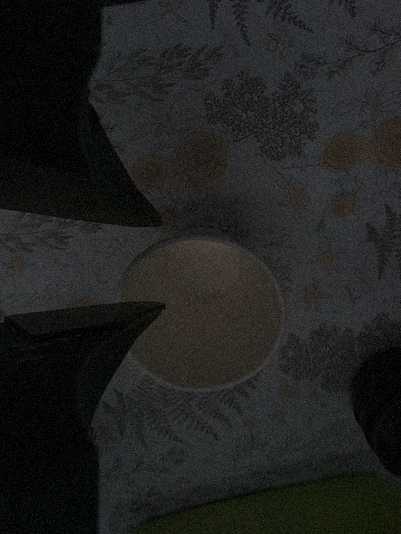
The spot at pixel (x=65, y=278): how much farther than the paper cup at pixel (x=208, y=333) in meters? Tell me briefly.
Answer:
0.057 m.
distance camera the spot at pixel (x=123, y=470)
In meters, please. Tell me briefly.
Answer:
Roughly 0.341 m from the viewpoint.
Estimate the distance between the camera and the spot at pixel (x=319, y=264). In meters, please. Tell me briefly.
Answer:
Somewhere near 0.270 m.
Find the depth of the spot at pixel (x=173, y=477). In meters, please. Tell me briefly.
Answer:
Depth: 0.340 m.
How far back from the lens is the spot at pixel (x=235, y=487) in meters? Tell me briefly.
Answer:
I'd estimate 0.340 m.
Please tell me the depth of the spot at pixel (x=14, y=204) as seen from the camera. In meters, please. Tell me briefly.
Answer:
Around 0.097 m.
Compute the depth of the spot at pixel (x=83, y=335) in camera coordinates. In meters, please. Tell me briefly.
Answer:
Looks like 0.077 m.
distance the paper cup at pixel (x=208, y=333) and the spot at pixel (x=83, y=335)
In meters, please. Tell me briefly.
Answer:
Just about 0.157 m.
